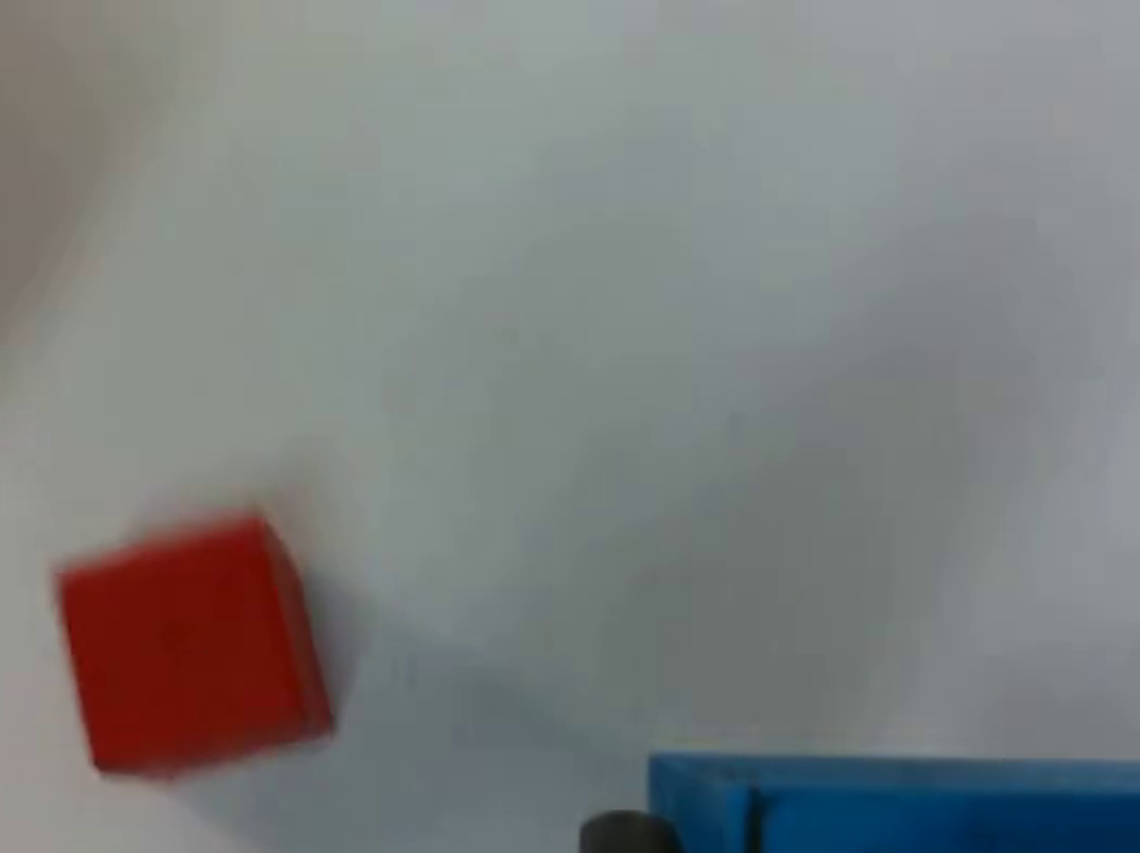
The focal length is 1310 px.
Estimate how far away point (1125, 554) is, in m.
0.19
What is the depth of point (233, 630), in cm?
16.7
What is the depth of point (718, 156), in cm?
20.1
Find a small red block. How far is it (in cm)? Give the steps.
Location: (188, 634)
Edges: (76, 677), (306, 619)
Span in pixels = √((306 - 76)² + (677 - 619)²) = 237 px
Real span ≈ 3.2 cm
Distance = focal length · real span / span in pixels = 1310 · 3.2 / 237 = 17.7 cm
